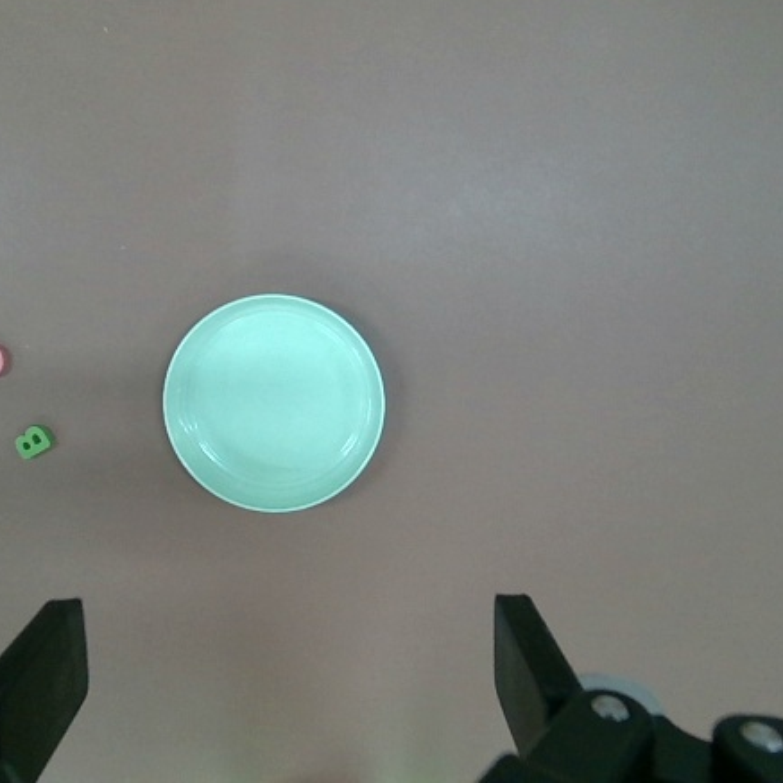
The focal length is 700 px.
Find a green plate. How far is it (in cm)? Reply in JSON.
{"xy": [275, 404], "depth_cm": 64.2}
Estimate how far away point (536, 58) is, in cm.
60.5
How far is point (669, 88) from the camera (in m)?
0.605
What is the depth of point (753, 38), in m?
0.599
